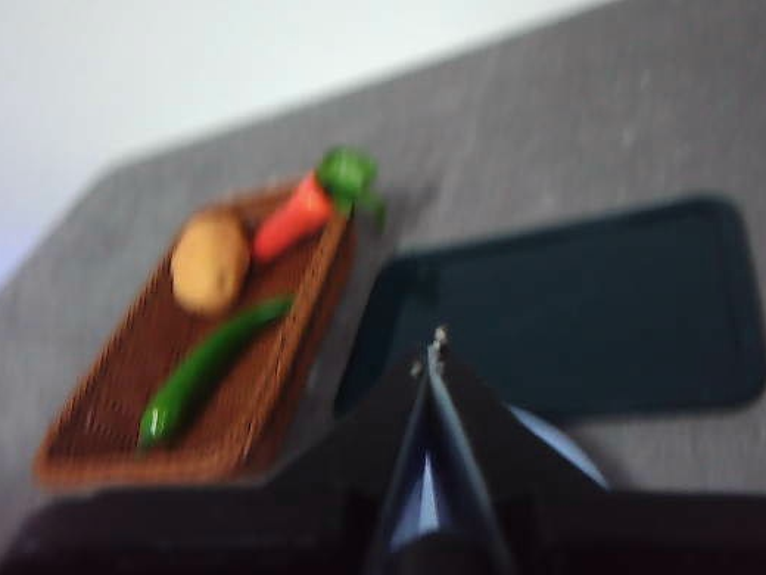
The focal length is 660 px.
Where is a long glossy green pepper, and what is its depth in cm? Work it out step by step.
Pixel: (196, 378)
Opposite edges: (139, 443), (267, 299)
Size in the image = sqrt((267 - 139)^2 + (443 - 299)^2) = 193 px
Real size: about 14.1 cm
Depth = focal length * real size / size in the image = 660 * 14.1 / 193 = 48.2 cm
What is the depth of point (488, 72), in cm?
71.5
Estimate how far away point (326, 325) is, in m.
0.510
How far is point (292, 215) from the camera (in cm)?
54.5
